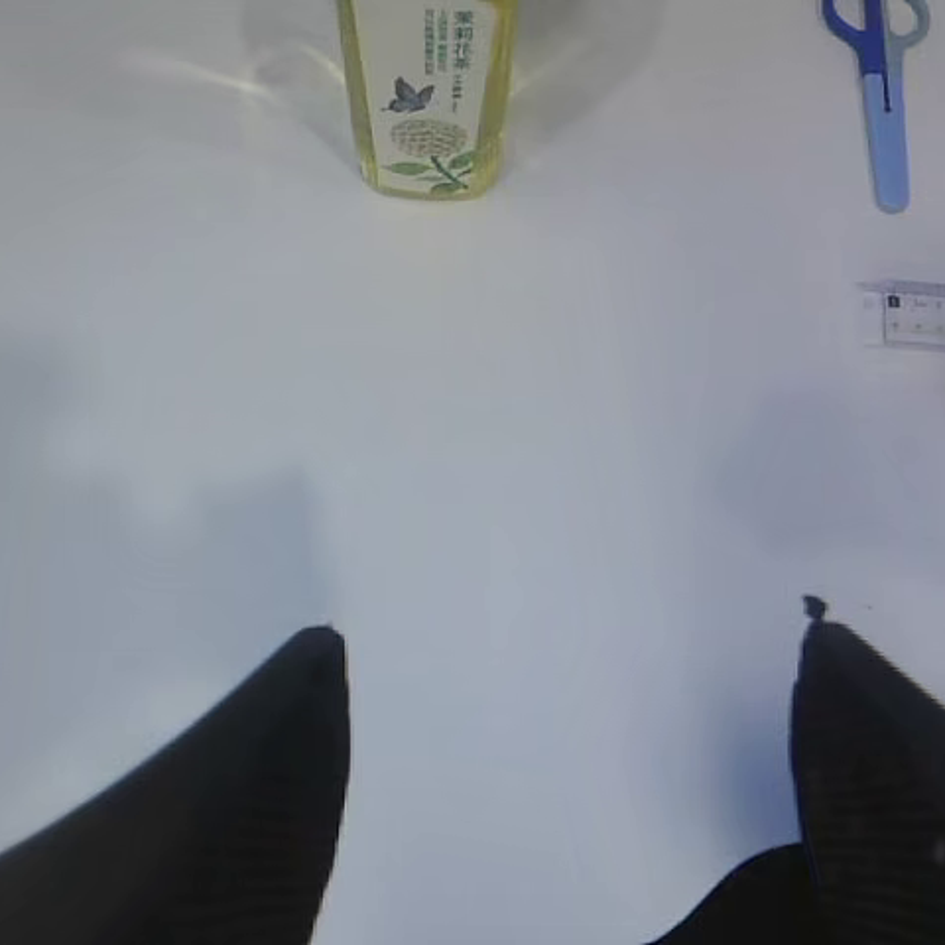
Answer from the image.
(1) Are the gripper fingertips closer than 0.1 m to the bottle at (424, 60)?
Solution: No
